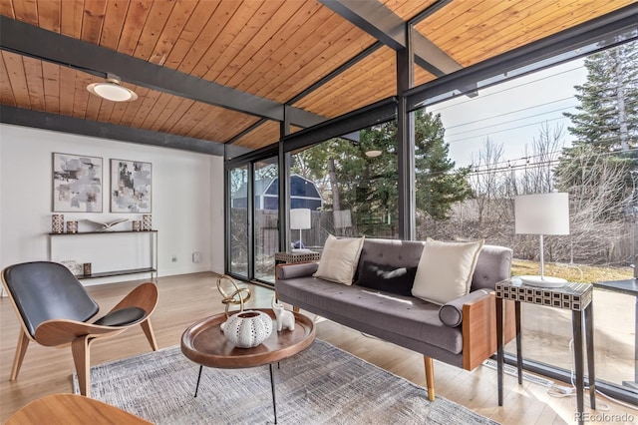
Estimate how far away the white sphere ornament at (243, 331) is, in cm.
166.5
